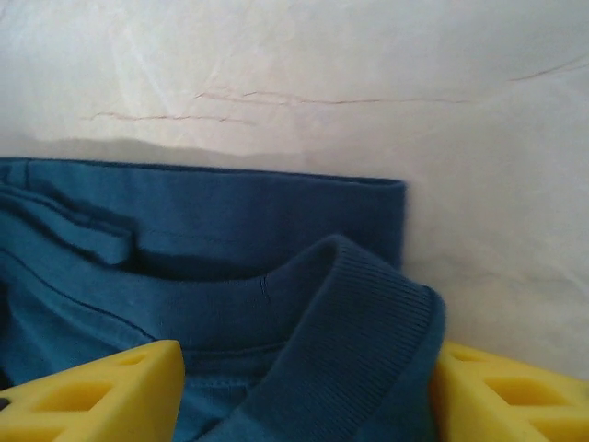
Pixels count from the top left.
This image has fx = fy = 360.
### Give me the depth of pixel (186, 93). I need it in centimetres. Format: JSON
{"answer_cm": 11.0}

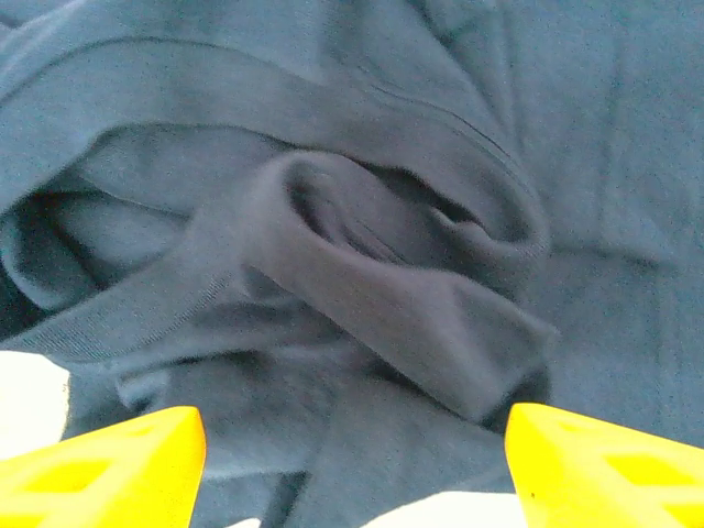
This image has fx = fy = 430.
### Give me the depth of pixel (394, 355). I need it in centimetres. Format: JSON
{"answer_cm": 11.6}

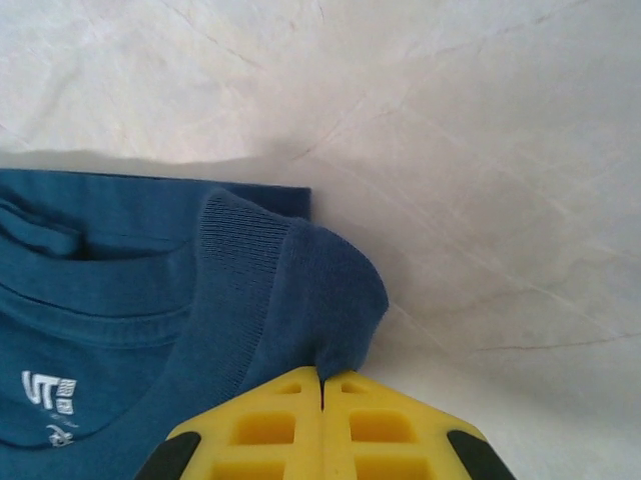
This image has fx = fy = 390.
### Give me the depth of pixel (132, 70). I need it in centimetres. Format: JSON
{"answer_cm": 13.6}

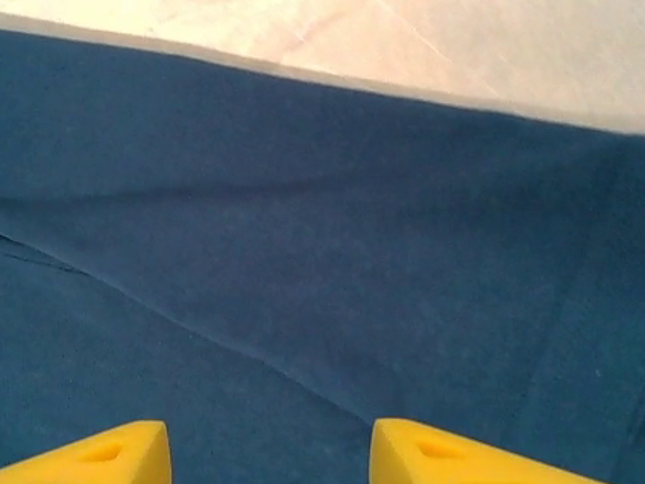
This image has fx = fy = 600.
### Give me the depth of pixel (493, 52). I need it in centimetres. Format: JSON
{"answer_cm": 18.7}

